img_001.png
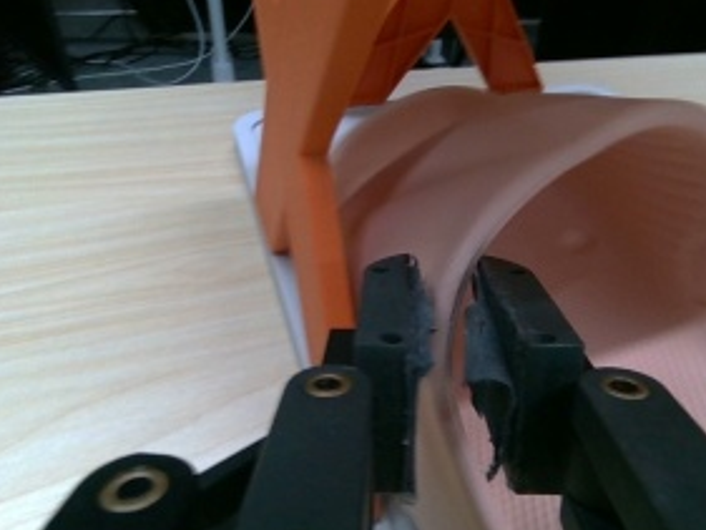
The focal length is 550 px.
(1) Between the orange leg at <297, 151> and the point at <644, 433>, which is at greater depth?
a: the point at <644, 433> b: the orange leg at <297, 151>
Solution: b
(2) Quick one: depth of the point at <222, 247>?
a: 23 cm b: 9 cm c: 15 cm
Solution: a
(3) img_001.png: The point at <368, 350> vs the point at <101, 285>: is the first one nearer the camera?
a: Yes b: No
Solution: a
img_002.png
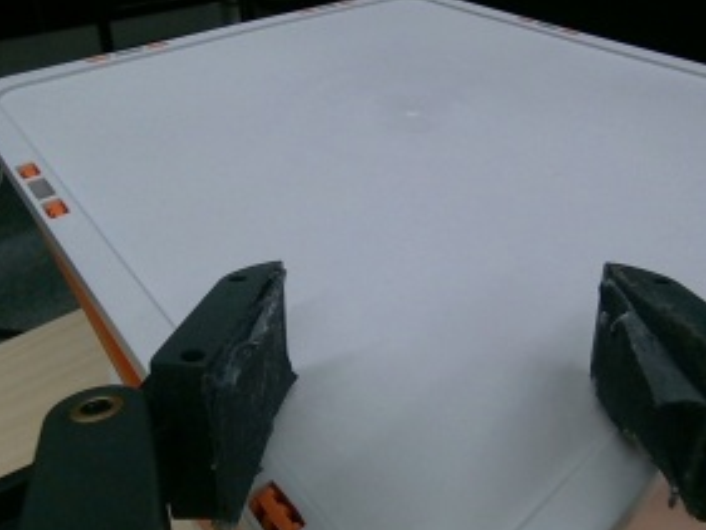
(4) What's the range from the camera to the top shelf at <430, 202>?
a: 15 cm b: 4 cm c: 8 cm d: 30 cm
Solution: a
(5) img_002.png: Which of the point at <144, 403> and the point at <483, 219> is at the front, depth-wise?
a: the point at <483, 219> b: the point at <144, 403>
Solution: b
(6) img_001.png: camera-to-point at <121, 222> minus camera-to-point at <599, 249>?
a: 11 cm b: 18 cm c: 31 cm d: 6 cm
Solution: d
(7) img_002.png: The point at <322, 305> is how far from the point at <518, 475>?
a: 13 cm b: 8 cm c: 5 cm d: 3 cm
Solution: c
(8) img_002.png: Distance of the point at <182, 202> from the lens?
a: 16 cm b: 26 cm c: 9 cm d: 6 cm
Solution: a
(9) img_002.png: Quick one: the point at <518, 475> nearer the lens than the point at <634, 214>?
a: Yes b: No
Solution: a
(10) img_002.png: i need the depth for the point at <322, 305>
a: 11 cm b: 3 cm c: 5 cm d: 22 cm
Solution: a
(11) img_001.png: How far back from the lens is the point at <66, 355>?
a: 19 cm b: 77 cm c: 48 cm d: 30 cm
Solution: a
